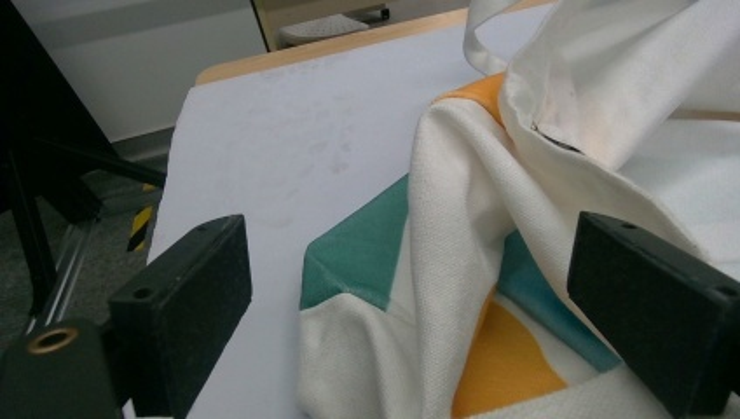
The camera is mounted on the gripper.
Prompt: What is the true 3D distance from pixel <630, 135> to pixel <665, 372>?
Response: Approximately 0.141 m

Prompt: Please tell me the depth of pixel <41, 137> as seen from the camera.
Response: Approximately 1.028 m

Prompt: Note to self: check how much farther pixel <6, 124> is from the camera than pixel <150, 376>.
Response: Approximately 0.888 m

Prompt: What's the z-distance of pixel <630, 135> from the camera?
Response: Approximately 0.174 m

Prompt: Need the closer of pixel <423, 178> and pixel <665, 372> to the camera.
Response: Pixel <665, 372>

Prompt: I'd like the distance from the camera to pixel <662, 334>.
Response: Approximately 0.068 m

Prompt: How long would a straight line from pixel <423, 178> to pixel <150, 376> be?
Response: Approximately 0.096 m

Prompt: I need the actual distance from pixel <662, 334> to pixel <41, 137>, not the on-screen one.
Response: Approximately 1.372 m

